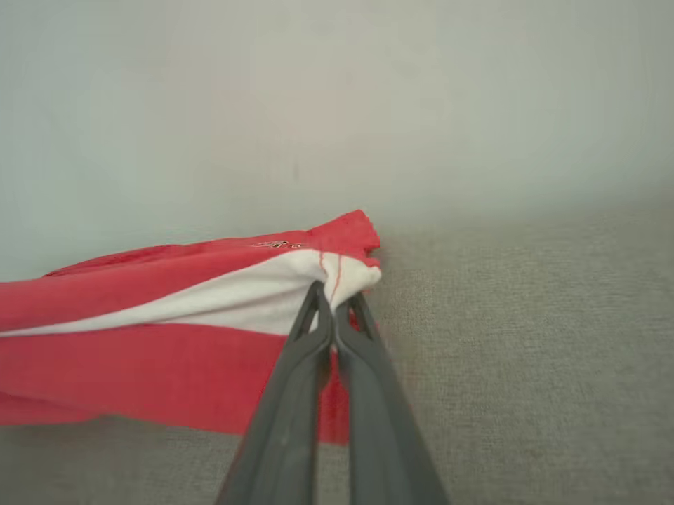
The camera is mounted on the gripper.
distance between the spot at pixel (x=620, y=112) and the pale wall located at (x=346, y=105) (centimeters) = 26.4
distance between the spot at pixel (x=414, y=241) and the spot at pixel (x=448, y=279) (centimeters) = 5.5
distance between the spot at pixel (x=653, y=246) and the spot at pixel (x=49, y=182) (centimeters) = 65.9
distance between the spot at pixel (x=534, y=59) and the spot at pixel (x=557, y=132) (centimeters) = 7.7
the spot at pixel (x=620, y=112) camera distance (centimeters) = 32.3
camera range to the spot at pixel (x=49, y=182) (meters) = 0.476
